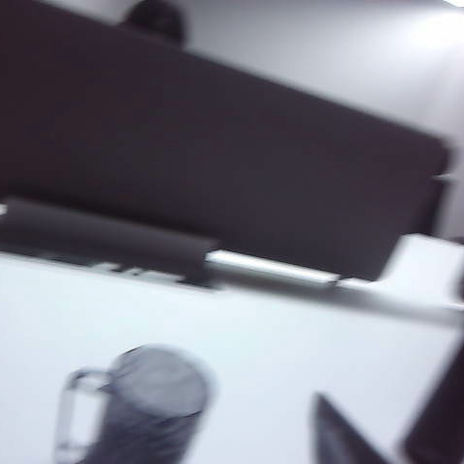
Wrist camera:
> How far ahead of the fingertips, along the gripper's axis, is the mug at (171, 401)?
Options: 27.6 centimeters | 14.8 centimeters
14.8 centimeters
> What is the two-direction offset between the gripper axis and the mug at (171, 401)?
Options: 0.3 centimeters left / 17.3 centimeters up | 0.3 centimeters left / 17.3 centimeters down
0.3 centimeters left / 17.3 centimeters down
